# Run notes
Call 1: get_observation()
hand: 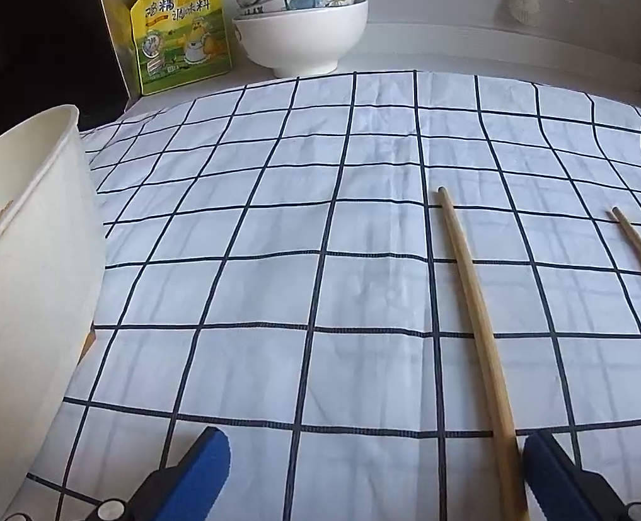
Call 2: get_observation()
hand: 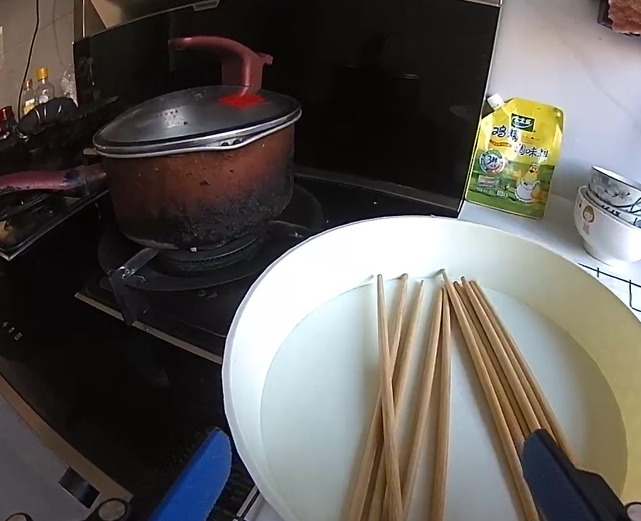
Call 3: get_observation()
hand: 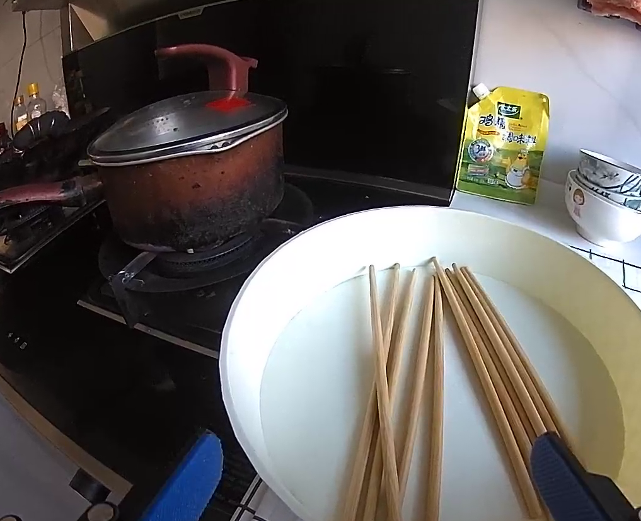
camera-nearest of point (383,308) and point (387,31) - point (383,308)
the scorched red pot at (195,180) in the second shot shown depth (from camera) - 27.5 cm
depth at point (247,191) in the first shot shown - 21.5 cm
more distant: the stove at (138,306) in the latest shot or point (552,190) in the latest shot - point (552,190) in the latest shot
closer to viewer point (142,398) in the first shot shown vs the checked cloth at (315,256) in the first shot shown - point (142,398) in the first shot shown
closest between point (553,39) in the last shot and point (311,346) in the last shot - point (311,346) in the last shot
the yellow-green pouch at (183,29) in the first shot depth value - 39.6 cm
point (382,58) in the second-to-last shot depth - 46.2 cm
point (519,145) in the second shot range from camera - 49.3 cm
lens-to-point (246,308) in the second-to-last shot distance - 21.6 cm
